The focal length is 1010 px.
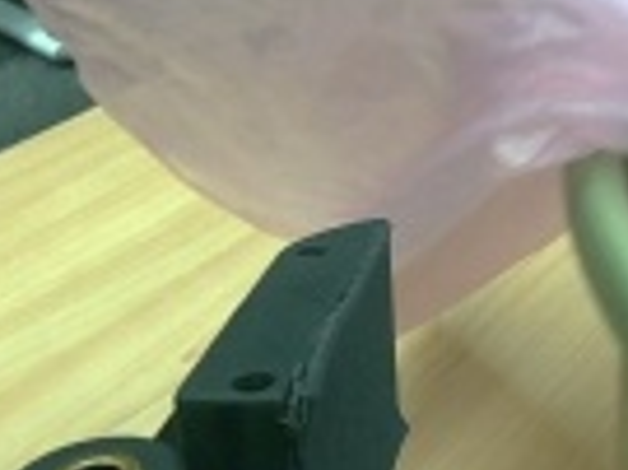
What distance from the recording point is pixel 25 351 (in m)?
0.43

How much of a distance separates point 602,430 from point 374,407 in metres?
0.29

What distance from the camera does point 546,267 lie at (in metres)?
0.44

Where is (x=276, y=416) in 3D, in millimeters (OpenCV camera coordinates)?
(-2, 13, 77)

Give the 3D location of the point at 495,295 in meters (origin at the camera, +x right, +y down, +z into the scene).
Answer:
(0.078, 0.026, 0.424)

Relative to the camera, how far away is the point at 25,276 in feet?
1.52

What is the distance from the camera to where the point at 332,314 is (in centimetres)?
9.0

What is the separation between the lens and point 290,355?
0.08 metres

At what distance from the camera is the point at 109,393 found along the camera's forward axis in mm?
403

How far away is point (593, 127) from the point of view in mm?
160

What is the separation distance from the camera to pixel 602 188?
15.0 cm

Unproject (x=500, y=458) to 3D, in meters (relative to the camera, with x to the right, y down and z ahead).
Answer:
(0.067, 0.081, 0.356)

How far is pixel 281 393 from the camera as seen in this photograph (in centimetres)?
7.8
